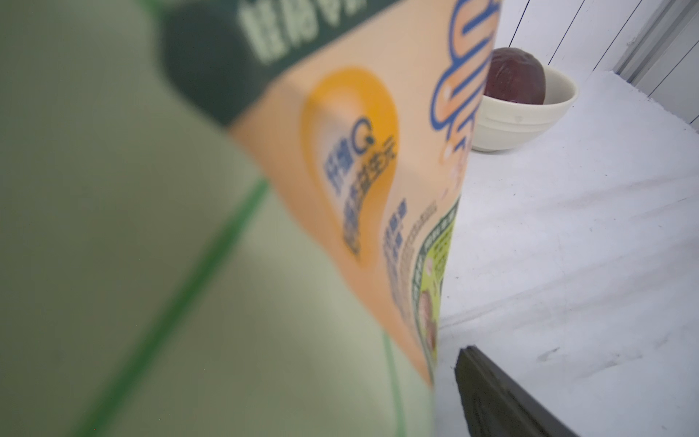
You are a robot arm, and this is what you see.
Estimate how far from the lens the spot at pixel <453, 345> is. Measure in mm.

143 millimeters

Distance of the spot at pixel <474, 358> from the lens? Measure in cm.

8.4 centimeters

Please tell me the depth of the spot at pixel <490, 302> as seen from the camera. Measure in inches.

6.3 inches

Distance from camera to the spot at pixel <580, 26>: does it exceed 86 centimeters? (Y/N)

N

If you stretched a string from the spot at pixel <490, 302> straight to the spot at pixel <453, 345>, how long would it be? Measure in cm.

4.0 centimeters

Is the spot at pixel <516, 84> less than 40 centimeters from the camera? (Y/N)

Y

